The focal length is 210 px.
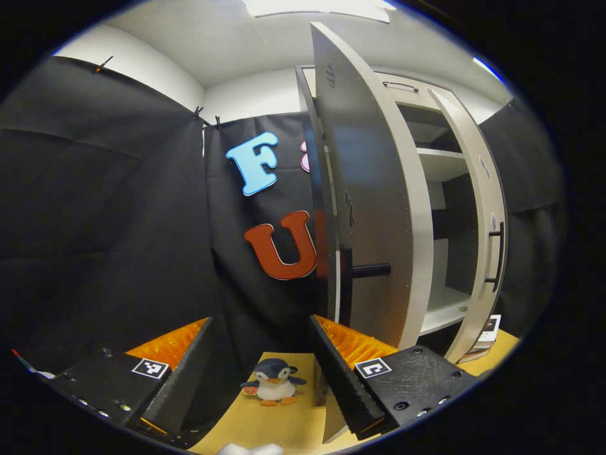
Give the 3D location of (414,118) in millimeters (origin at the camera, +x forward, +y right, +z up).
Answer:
(415, 320, 329)

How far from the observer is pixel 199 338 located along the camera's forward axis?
0.094m

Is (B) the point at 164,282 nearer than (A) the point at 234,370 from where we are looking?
Yes

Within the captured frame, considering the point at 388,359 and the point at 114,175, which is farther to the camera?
the point at 114,175

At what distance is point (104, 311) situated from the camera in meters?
0.316

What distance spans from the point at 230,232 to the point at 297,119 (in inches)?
29.21

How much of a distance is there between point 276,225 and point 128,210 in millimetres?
628

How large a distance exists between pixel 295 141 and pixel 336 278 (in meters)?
0.821

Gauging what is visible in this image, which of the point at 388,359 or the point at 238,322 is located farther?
the point at 238,322

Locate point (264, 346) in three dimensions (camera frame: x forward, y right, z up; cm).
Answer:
(93.3, -18.0, -74.2)

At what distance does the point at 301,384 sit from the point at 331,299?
0.443 m

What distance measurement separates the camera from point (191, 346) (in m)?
0.082

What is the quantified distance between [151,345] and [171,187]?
0.740m

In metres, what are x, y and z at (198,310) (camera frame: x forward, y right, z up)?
(0.720, -0.430, -0.405)

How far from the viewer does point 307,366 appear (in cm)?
70.6

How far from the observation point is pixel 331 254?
1.153 feet

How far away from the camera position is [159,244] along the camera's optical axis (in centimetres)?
57.1

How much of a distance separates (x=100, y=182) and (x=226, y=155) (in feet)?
2.132

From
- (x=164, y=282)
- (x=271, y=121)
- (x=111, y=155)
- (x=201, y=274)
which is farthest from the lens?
(x=271, y=121)

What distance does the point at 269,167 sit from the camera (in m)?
0.926

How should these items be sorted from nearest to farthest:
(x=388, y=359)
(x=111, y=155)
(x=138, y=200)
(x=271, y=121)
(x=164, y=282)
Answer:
(x=388, y=359) → (x=111, y=155) → (x=138, y=200) → (x=164, y=282) → (x=271, y=121)

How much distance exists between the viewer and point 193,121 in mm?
737

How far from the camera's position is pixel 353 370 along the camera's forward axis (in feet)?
0.229
